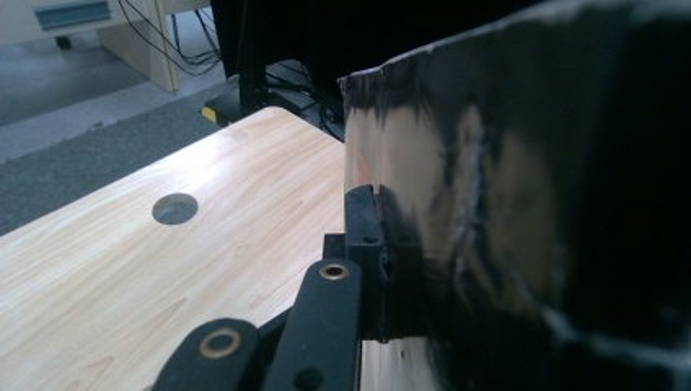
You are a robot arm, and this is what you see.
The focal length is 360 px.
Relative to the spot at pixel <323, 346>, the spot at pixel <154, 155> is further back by 1.24 m.
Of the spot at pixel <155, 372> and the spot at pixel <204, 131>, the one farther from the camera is the spot at pixel <204, 131>.
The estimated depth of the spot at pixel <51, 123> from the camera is 1.32 m.
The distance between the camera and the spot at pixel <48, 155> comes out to 1.21 m.
